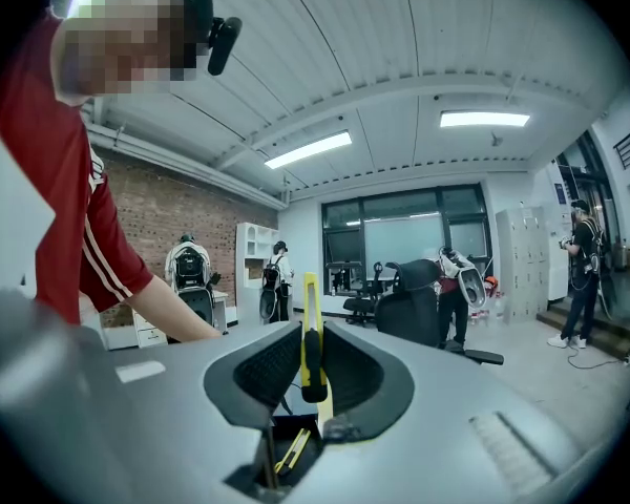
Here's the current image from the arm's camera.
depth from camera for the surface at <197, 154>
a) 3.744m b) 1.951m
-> b) 1.951m
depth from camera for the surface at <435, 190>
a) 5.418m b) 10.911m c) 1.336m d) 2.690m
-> d) 2.690m
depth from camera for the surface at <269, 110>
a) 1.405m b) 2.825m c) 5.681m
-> a) 1.405m
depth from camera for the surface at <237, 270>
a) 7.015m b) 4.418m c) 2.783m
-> c) 2.783m
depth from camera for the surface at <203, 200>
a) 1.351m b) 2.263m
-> b) 2.263m
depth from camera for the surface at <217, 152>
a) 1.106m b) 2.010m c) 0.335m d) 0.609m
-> b) 2.010m
